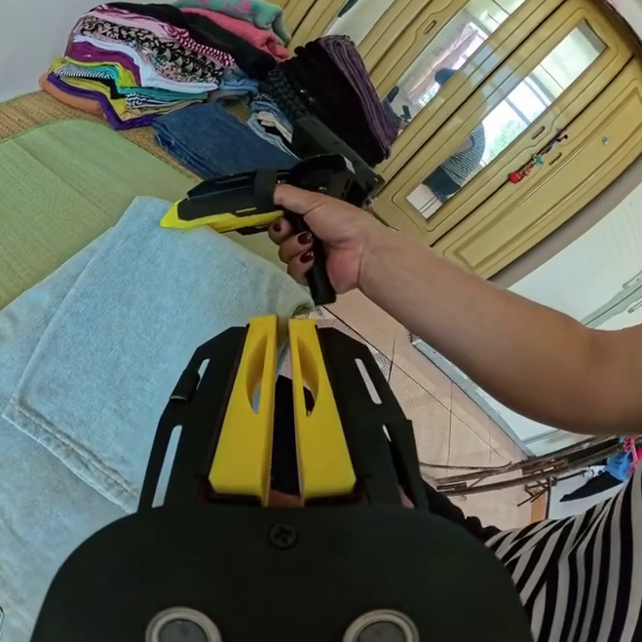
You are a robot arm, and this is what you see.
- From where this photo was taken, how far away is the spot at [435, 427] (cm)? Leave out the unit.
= 187.8
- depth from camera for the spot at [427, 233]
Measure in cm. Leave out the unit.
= 157.3
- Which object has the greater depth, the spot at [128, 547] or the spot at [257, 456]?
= spot at [257, 456]
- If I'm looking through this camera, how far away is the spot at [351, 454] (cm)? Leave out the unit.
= 7.0
